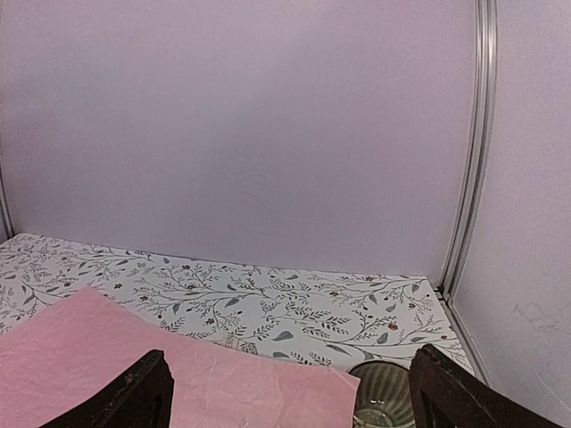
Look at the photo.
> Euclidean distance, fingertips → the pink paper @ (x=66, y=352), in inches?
16.6 inches
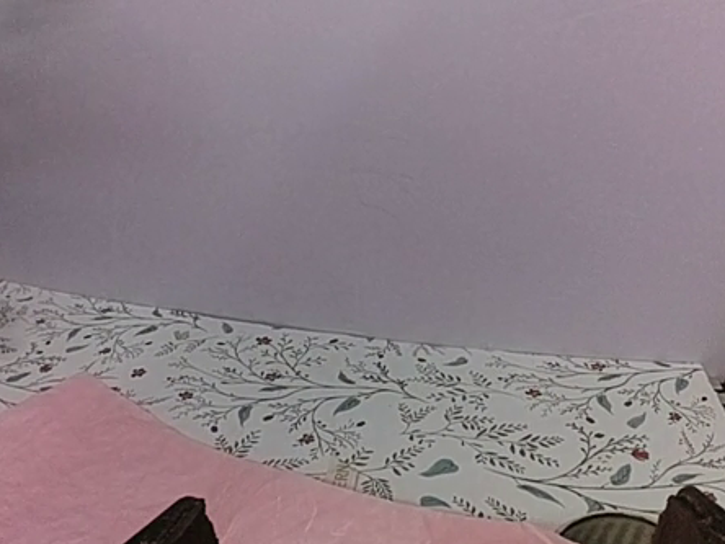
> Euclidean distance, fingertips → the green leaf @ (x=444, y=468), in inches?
13.9 inches
